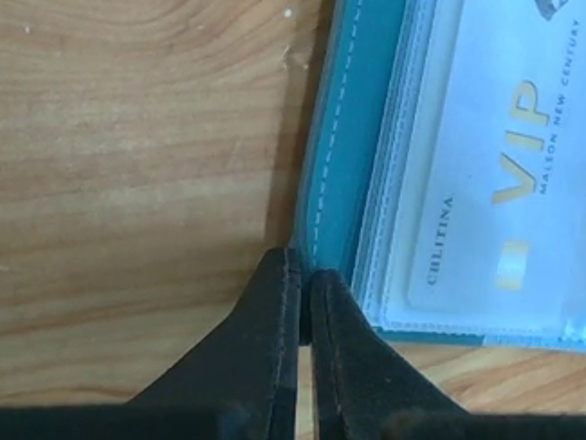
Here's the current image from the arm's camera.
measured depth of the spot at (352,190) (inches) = 6.0
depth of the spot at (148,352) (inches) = 5.6
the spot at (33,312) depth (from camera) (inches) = 5.1
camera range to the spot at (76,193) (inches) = 5.2
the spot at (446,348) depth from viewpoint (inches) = 7.0
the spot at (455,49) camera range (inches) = 6.1
